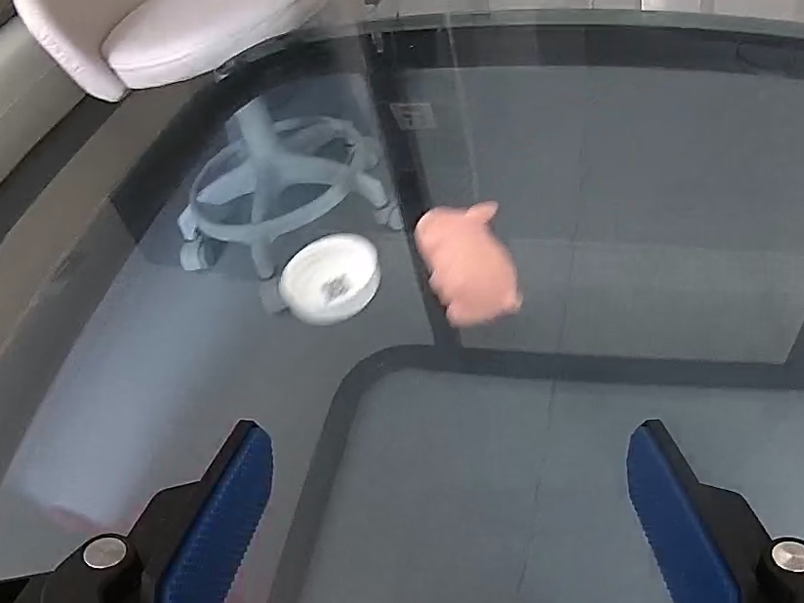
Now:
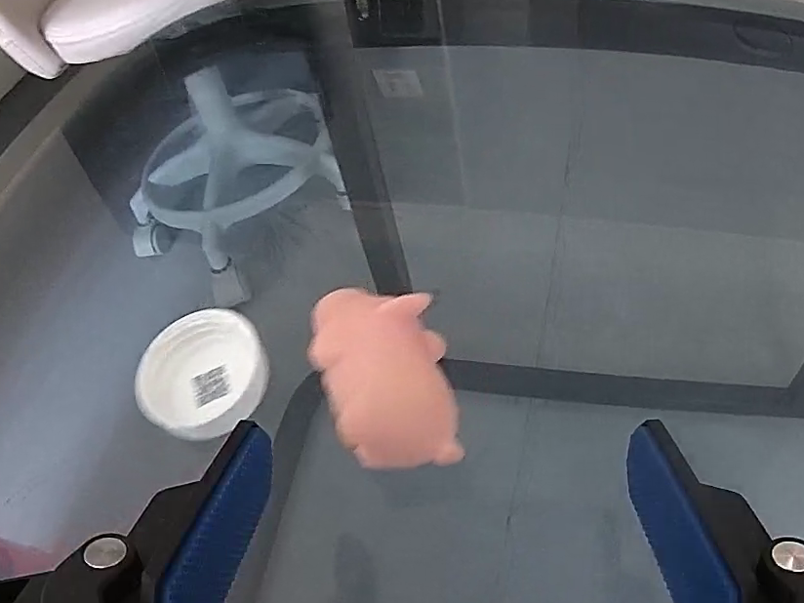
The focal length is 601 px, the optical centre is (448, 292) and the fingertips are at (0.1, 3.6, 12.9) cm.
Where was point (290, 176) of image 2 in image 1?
[329, 192]
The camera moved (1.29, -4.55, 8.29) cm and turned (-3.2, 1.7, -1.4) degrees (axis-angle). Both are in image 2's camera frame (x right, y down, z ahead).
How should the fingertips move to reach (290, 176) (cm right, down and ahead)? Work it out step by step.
Same point in image 1: (329, 192)
Lens distortion: too large to triangulate
Depth by eye ≈ 25.5 cm
Right of the camera ≈ -7.0 cm
Down from the camera ≈ -5.1 cm
From the fingertips = (right, down, depth) − fingertips = (-7.0, -5.1, 25.5) − (0.1, 3.6, 12.9) = (-7.1, -8.7, 12.6) cm
Between the fingers? no
